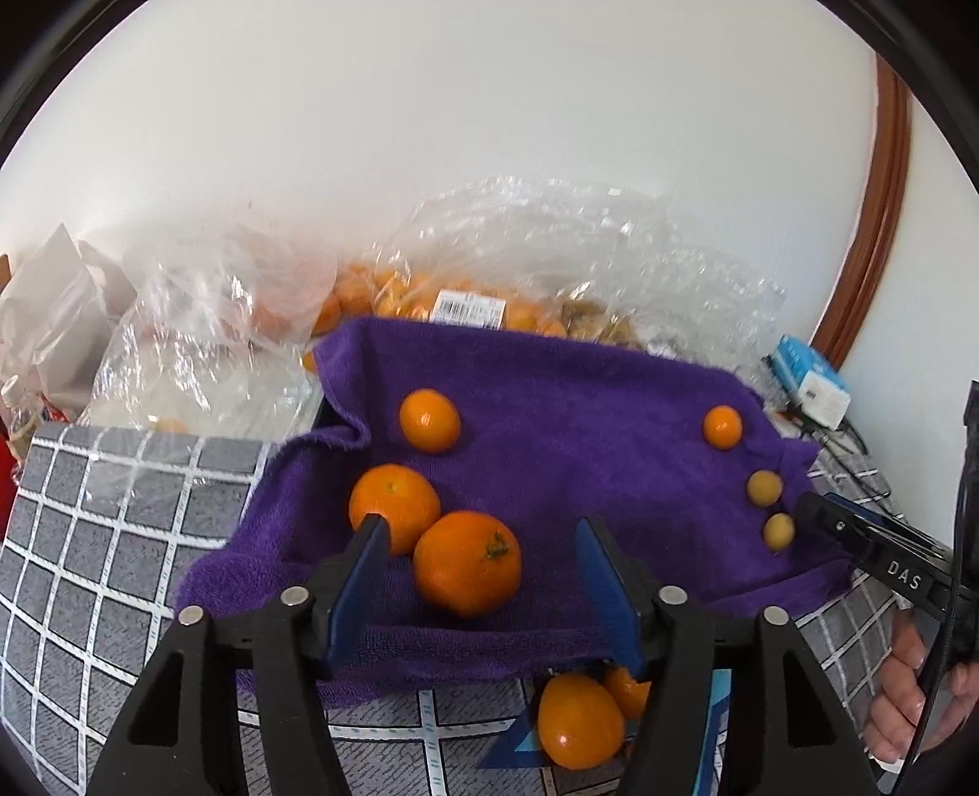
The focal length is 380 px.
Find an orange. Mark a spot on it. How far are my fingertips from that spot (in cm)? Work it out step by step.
Where the fingertips would meet: pixel (482, 523), depth ≈ 13.1 cm
Orange: pixel (429, 418), depth ≈ 19.0 cm
Forward = object depth - fingertip depth = 19.0 - 13.1 = 5.9 cm
Right of the fingertips ≈ -2.7 cm
Down from the fingertips ≈ -3.8 cm
Straight-line distance = √(forward² + right² + down²) = √(5.9² + (-2.7)² + (-3.8)²) = 7.5 cm
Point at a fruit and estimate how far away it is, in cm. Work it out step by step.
Position in the image: (467, 559)
Edge pixels: (413, 564), (521, 564)
Apparent size = 521 - 413 = 108 px
True size ≈ 3.9 cm
Depth = focal length × true size / apparent size = 380 × 3.9 / 108 = 13.7 cm
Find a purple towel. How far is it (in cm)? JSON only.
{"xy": [569, 429], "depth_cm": 23.9}
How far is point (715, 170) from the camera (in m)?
0.301
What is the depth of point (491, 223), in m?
0.300
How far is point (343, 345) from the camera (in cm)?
21.2
